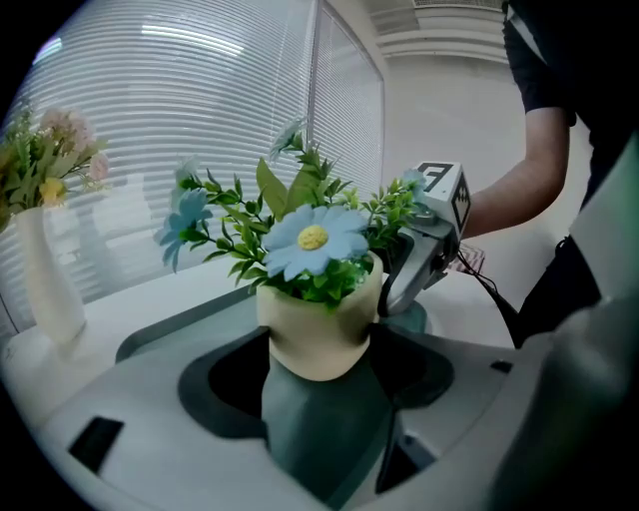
### Where in the image do you see a pot, and how far from the camera (in centimetres)?
<318, 335>, 8.5cm

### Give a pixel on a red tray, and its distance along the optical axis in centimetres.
I'd need a view that shows the red tray, and this one doesn't.

